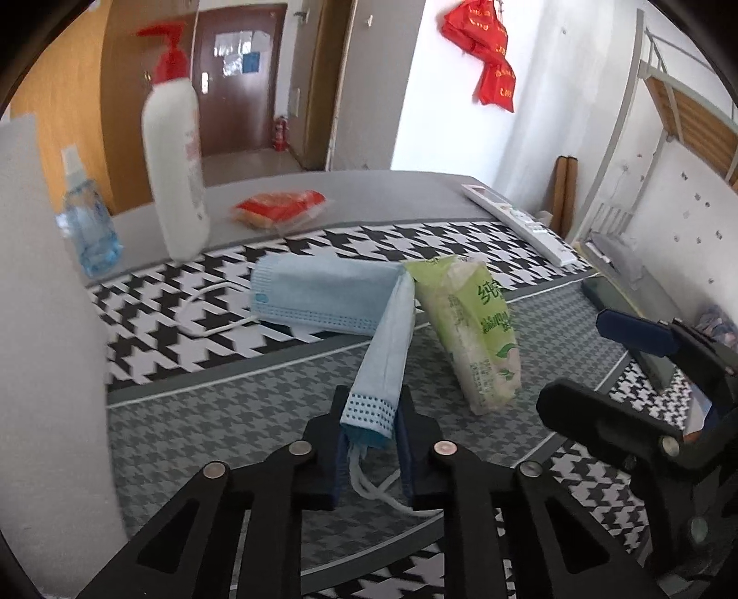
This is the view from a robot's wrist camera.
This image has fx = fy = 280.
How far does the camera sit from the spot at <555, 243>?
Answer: about 28.8 cm
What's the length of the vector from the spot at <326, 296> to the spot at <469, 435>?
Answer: about 10.8 cm
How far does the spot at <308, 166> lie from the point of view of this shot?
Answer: about 234.8 cm
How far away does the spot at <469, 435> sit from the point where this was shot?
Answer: about 13.5 cm
